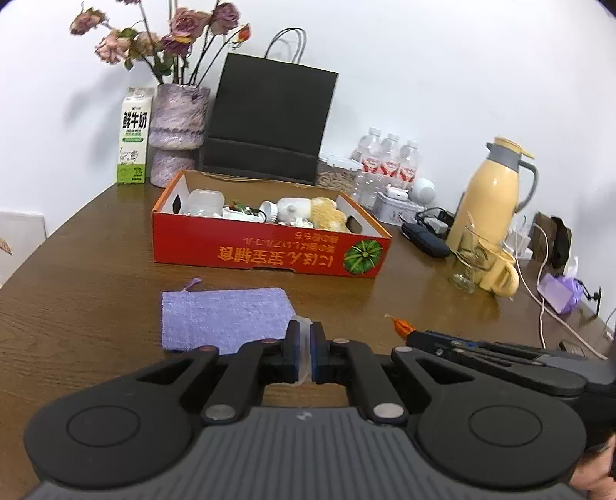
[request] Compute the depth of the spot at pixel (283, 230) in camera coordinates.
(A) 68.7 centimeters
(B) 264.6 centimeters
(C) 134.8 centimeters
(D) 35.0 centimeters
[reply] D
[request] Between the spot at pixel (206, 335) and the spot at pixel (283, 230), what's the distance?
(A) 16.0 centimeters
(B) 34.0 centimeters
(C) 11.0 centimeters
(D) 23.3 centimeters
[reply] A
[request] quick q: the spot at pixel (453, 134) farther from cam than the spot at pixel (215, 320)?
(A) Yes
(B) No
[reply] A
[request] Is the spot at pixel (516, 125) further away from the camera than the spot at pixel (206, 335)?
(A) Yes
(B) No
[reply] A
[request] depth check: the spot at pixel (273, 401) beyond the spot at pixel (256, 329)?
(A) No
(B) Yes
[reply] A
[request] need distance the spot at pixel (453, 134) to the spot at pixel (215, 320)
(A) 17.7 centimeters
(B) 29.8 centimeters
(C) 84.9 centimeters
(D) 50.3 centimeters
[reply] C
